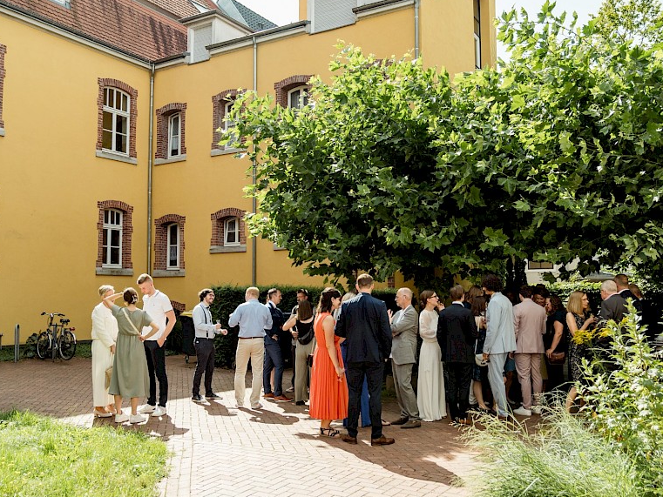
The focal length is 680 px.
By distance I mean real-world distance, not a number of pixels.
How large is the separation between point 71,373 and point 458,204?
9.82m

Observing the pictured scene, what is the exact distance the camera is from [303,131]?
11449mm

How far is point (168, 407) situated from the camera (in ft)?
34.3

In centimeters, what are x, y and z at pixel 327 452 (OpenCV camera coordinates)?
(-5, 226, 748)

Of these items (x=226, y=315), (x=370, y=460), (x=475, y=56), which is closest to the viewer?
(x=370, y=460)

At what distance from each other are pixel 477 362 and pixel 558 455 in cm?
453

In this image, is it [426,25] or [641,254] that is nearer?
[641,254]

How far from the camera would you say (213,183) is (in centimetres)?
2122

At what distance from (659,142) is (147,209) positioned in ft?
57.0

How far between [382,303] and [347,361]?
798mm

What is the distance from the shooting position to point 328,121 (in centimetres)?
1146

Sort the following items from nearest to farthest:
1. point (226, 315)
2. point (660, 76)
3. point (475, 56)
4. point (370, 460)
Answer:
1. point (370, 460)
2. point (660, 76)
3. point (226, 315)
4. point (475, 56)

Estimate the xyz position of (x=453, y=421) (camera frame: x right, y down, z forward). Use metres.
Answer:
(1.67, 2.37, 9.22)

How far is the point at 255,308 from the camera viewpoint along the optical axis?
1068cm

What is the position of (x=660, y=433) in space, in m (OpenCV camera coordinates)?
(2.15, 1.21, 4.38)

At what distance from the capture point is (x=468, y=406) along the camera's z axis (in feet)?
30.7

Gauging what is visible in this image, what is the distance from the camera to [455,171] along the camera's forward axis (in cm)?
970

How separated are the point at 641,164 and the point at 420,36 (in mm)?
9660

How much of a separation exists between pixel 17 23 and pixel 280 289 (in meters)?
10.8

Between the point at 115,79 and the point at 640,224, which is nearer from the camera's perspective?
the point at 640,224

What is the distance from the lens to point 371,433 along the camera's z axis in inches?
312

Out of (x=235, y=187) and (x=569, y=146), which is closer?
(x=569, y=146)

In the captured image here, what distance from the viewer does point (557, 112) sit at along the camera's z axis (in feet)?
30.2
